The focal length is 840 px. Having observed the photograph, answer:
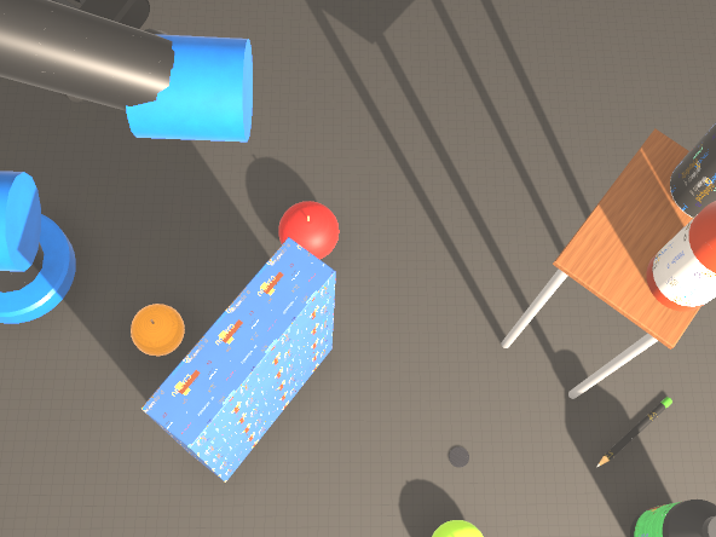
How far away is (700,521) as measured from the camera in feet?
2.684

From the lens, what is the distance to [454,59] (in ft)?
3.793

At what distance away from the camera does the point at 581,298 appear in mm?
1043

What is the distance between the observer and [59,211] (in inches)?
41.50

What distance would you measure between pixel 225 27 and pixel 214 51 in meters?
0.367

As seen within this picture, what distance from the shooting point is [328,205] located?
1.073 m

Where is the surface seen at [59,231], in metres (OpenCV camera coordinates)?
(-0.357, -0.044, 1.009)

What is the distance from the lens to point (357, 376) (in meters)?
0.997

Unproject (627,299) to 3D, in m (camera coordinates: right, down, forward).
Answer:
(0.234, 0.027, 0.722)

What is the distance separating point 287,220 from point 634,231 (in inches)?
16.47

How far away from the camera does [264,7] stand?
117.2 cm

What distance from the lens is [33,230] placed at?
91.0cm

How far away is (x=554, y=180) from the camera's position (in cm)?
109.8

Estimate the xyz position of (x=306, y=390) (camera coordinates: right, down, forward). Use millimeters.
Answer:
(-61, 143, 989)
